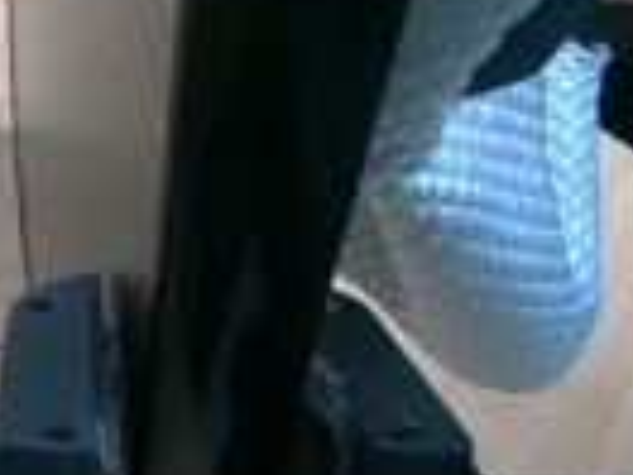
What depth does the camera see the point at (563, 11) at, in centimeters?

11.5 centimeters

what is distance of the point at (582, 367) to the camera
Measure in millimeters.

468 millimeters

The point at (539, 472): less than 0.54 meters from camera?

yes

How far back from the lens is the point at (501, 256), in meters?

0.120 meters

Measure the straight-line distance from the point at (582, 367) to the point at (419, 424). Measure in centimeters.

39.8 centimeters

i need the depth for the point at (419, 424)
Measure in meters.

0.085 meters

